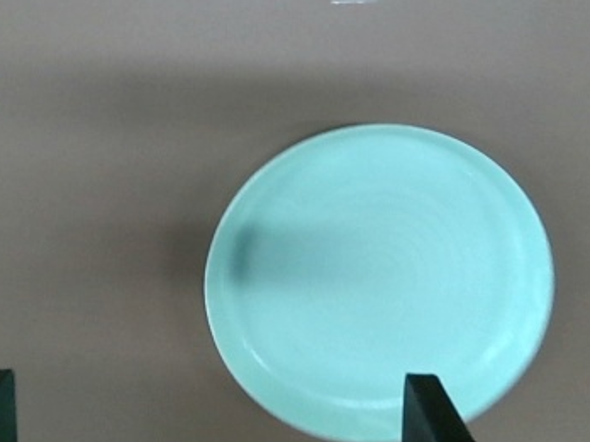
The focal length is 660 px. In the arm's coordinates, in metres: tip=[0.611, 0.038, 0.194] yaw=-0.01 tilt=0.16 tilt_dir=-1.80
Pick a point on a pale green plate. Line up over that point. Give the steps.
Pale green plate: at (380, 254)
Going straight down, the gripper lands at: (245, 168)
Gap right in the picture ≈ 0.074 m
Gap up in the picture ≈ -0.050 m
Picture right, in the arm's axes = (cos(yaw), sin(yaw)) = (cos(-0.01), sin(-0.01)) = (1.000, -0.010)
Picture up, in the arm's axes = (-sin(yaw), cos(yaw)) = (0.010, 1.000)
Move = gap right * picture right + gap up * picture up = 0.074 * (1.000, -0.010) + (-0.050) * (0.010, 1.000) = (0.073, -0.051) m
Goal = tip + move = (0.611, 0.038) + (0.073, -0.051) = (0.684, -0.013) m
Length of the move = sqrt(0.073^2 + (-0.051)^2) = 0.089 m
Already lined up (within 0.02 m)? 0.089 >= 0.02, so no
